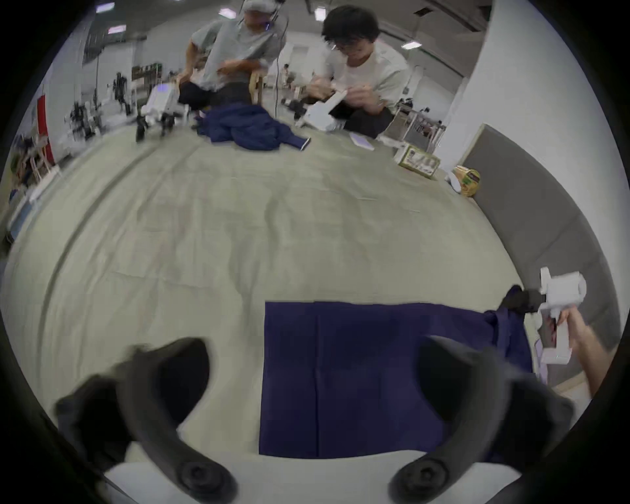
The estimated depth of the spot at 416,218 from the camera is 36.4cm.
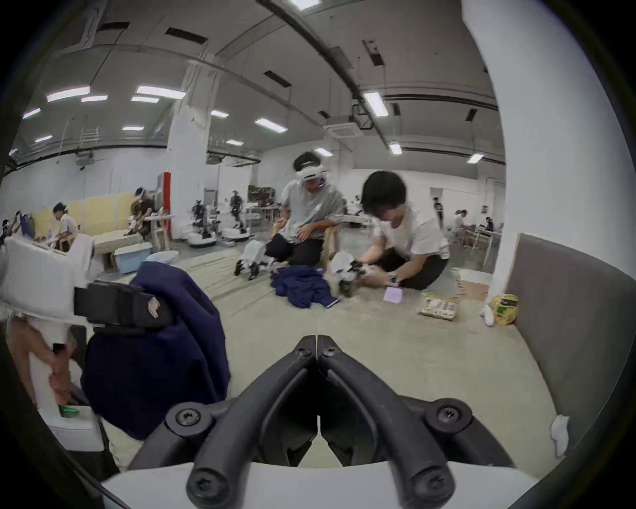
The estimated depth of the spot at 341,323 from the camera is 59.9cm.
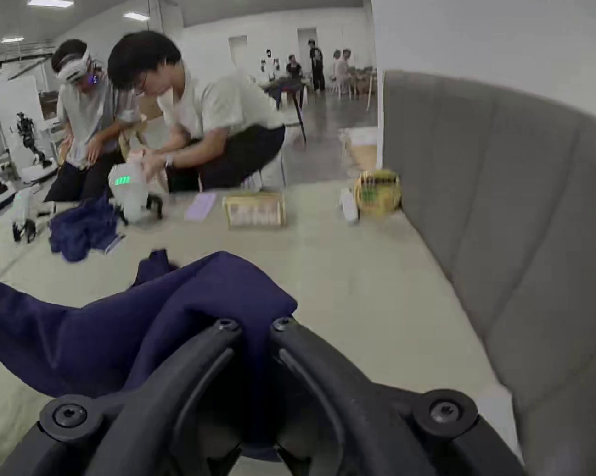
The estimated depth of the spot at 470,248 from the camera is 40.4cm.
